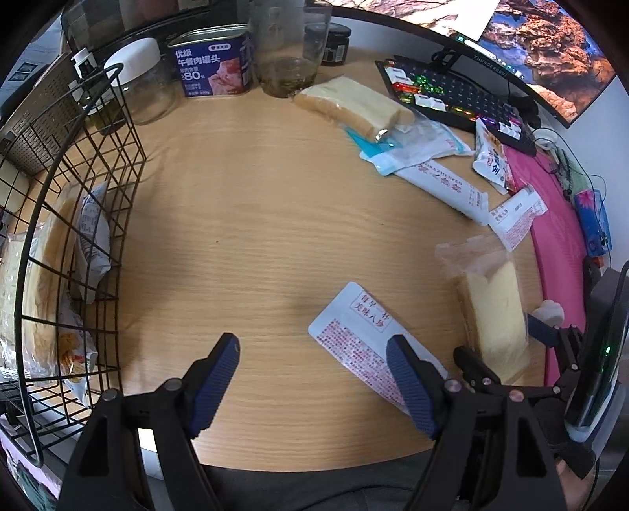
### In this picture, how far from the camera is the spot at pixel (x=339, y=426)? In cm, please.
About 13.6 centimeters.

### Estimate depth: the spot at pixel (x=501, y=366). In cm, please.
About 13.7 centimeters.

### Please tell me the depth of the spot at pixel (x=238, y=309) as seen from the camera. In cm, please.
About 15.2 centimeters.

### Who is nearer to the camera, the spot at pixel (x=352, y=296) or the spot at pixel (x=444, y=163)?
The spot at pixel (x=352, y=296).

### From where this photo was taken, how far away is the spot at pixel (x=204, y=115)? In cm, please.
About 20.0 centimeters.

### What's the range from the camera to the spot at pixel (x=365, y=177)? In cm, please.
About 19.8 centimeters.

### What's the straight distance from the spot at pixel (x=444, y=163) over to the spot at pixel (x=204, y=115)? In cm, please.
About 26.1 centimeters.

